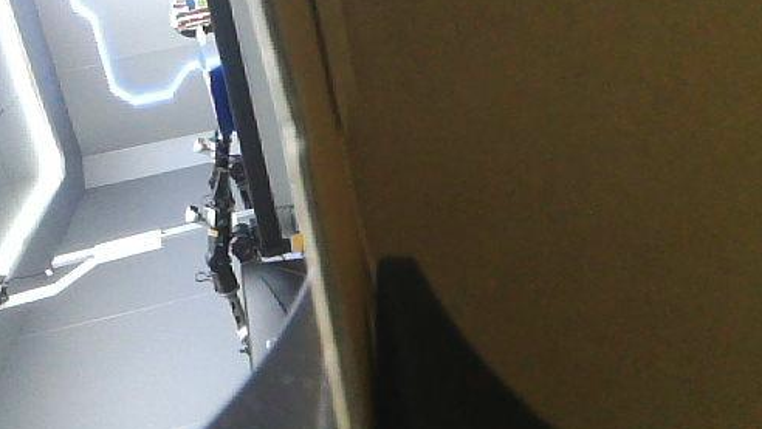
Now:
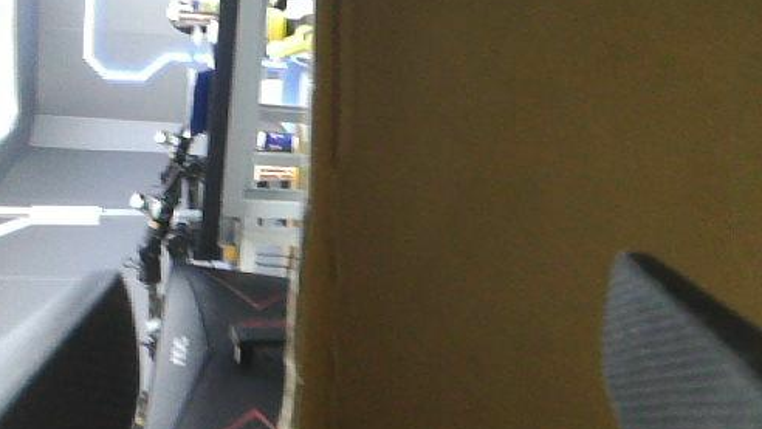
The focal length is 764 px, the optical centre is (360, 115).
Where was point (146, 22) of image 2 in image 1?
[152, 39]
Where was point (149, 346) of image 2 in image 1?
[246, 352]
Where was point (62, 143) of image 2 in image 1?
[115, 178]
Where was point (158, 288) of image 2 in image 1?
[238, 294]
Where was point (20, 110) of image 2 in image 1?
[67, 158]
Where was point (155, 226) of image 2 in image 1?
[215, 234]
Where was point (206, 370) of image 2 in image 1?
hidden
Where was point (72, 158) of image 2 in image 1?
[126, 189]
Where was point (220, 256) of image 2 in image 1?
[289, 247]
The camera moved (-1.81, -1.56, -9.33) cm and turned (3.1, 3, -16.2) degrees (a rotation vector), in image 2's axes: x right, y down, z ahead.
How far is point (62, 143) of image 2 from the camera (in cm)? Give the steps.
Same point in image 1: (115, 178)
Lens distortion: small
With the camera's turn undone = (115, 178) rotated by (-3.1, -3, 16.2) degrees = (56, 143)
Shift in x = 56 - 62 = -6 px, too small to triangulate
Depth: about 461.5 cm
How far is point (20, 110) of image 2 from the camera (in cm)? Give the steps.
Same point in image 1: (67, 158)
Lens distortion: small
With the camera's turn undone = (67, 158) rotated by (-3.1, -3, 16.2) degrees = (14, 109)
Shift in x = 14 - 20 = -6 px, too small to triangulate
Depth: about 432.7 cm
